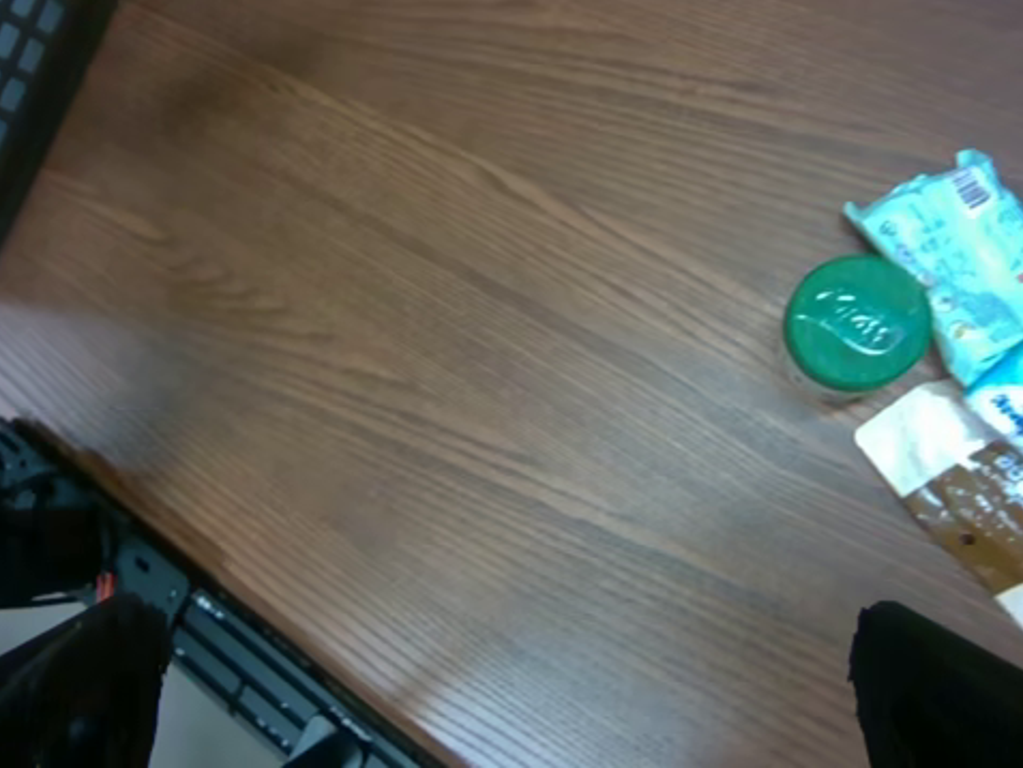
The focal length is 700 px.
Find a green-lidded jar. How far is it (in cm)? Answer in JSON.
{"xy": [856, 325], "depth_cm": 33.2}
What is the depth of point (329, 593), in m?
0.490
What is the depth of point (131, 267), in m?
0.581
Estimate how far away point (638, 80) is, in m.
0.468
